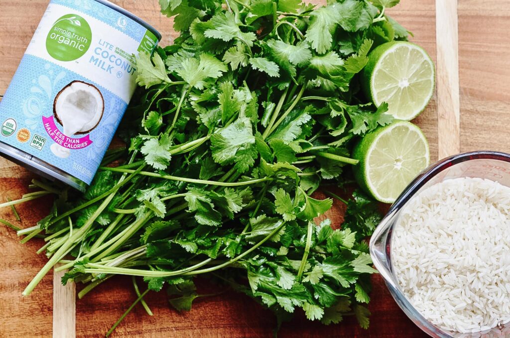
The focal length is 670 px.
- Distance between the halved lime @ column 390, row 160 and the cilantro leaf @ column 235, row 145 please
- 11.7 centimetres
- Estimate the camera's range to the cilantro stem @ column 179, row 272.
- 43.5 centimetres
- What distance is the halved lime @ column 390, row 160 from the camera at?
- 45.9 centimetres
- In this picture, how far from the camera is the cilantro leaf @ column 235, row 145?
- 40.7 centimetres
